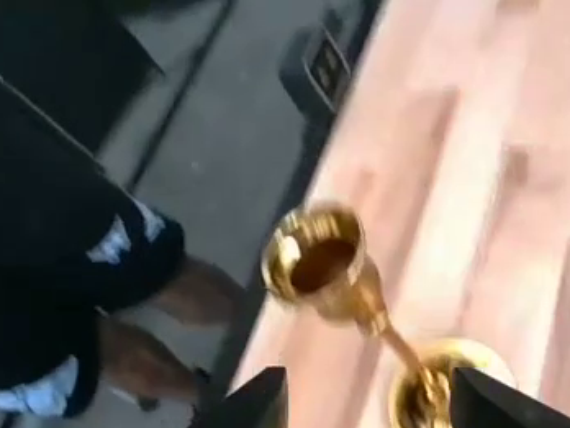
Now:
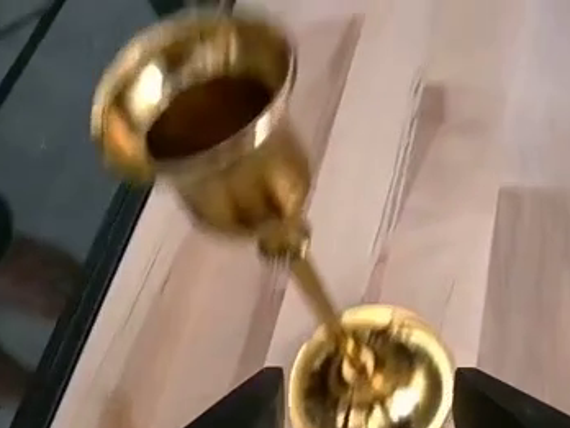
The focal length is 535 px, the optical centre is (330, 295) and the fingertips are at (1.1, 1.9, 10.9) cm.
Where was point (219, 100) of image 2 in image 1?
[329, 254]
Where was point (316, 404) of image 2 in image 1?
[406, 416]
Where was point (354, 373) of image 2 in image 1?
[435, 395]
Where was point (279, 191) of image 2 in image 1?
[365, 300]
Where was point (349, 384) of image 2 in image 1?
[433, 403]
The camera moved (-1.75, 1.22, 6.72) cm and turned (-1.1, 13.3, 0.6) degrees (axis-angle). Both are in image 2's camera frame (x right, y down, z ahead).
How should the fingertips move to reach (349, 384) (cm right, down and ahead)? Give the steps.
Same point in image 1: (433, 403)
Lens distortion: small
With the camera's turn undone = (433, 403) rotated by (1.1, -13.3, -0.6) degrees = (308, 390)
Shift in x = 308 − 349 = -41 px
Pixels from centre = 308 − 330 = -22 px
Depth = (focal length × move right − pixels from centre × move ahead) ÷ shift = (535 × (-1.75) − (-22) × 6.72) ÷ (-41) = (-936.25 − (-147.84)) ÷ (-41) = -788.41 ÷ (-41) = 19.2 cm
Right of the camera = (x − centre x) × depth ÷ focal length = (349 − 330) × 19.2 ÷ 535 = 0.7 cm
Down from the camera = (y − centre y) × depth ÷ focal length = (384 − 295) × 19.2 ÷ 535 = 3.2 cm
Offset = (right, down, depth) − fingertips = (0.7, 3.2, 19.2) − (1.1, 1.9, 10.9) = (-0.4, 1.3, 8.3) cm
Would closing now pinch that exact spot? no
